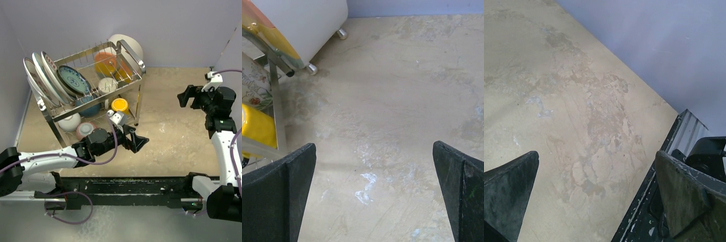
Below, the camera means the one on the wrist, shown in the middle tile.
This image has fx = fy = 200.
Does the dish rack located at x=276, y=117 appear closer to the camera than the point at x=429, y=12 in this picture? Yes.
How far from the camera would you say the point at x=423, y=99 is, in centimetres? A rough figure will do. 42 centimetres.
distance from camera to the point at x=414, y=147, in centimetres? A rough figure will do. 39 centimetres.
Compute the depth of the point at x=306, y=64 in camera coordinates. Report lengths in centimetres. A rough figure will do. 47 centimetres.
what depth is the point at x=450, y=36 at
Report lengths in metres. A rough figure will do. 0.46 metres.
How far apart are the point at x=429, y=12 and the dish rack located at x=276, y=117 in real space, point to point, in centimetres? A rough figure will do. 45 centimetres.
